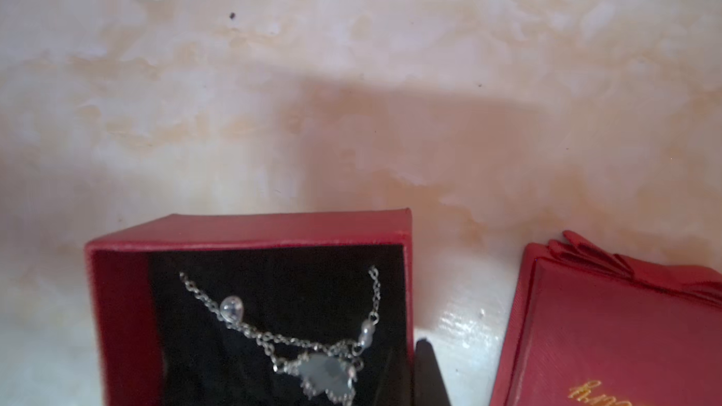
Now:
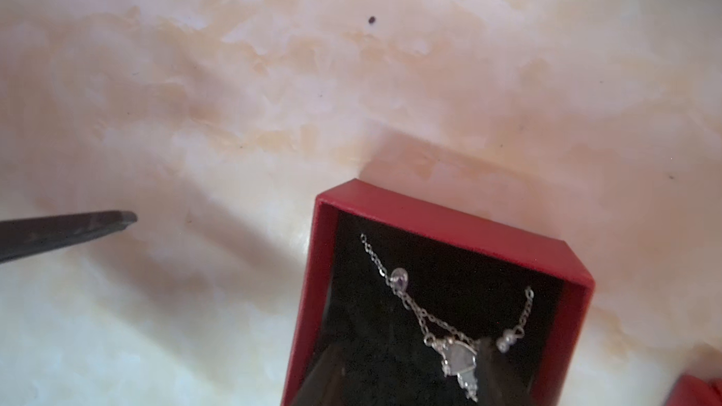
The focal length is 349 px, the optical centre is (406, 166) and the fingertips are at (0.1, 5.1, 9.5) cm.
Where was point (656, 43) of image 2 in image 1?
out of view
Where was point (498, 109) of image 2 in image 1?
[341, 63]
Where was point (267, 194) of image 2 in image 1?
[178, 179]
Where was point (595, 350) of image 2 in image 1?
[458, 242]
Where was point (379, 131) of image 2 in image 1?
[255, 104]
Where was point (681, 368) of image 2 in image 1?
[526, 239]
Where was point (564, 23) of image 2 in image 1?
out of view
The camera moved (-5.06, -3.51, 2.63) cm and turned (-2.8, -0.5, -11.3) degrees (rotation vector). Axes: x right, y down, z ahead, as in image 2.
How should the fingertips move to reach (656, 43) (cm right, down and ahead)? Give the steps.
In image 1: out of view, so can't triangulate
Depth ≈ 11.3 cm
Right of the camera ≈ 8.1 cm
Down from the camera ≈ -3.7 cm
From the fingertips = (right, down, depth) − fingertips = (8.1, -3.7, 11.3) − (0.1, 5.1, 9.5) = (8.0, -8.8, 1.8) cm
Would closing now pinch that exact spot? no
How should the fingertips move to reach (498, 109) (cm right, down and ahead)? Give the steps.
In image 1: (341, 63)
Lens distortion: small
Corrected for the turn = (341, 63) rotated by (2.8, 0.5, 11.3) degrees = (367, 34)
Shift in x = 367 − 498 = -131 px
Pixels from centre = 367 − 406 = -39 px
Depth = (focal length × move right − pixels from centre × move ahead) / shift = (349 × (-5.06) − (-39) × 2.63) / (-131) = (-1765.94 − (-102.57)) / (-131) = -1663.37 / (-131) = 12.7 cm
Right of the camera ≈ 3.4 cm
Down from the camera ≈ -1.9 cm
From the fingertips = (right, down, depth) − fingertips = (3.4, -1.9, 12.7) − (0.1, 5.1, 9.5) = (3.3, -7.0, 3.2) cm
Would closing now pinch that exact spot? no
